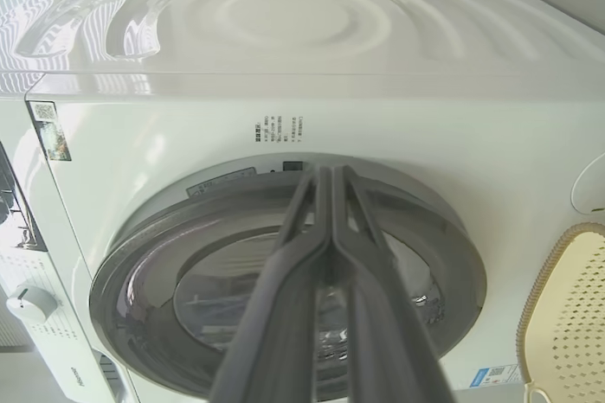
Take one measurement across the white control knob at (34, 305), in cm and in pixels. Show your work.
Physical size ≈ 5.7 cm
Edges: (16, 290), (47, 317)
Size in the image = √((47 − 16)² + (317 − 290)²) = 41 px
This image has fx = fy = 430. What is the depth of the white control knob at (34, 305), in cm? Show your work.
Distance from the camera = focal length × physical size / size in the image = 430 × 5.7 / 41 = 59.8 cm
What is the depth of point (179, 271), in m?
0.52
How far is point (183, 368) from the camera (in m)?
0.61
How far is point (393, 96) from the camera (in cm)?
42.4
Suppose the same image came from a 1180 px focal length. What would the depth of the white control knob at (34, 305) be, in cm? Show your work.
Distance from the camera = focal length × physical size / size in the image = 1180 × 5.7 / 41 = 164.0 cm
